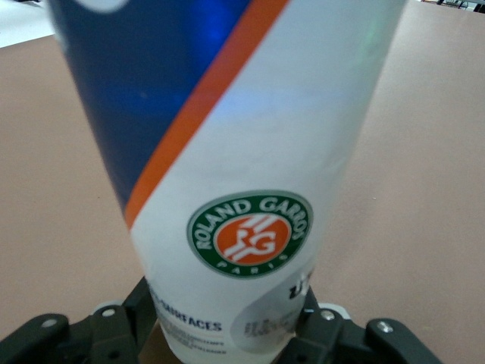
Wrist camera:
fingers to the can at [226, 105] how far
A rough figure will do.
14 centimeters
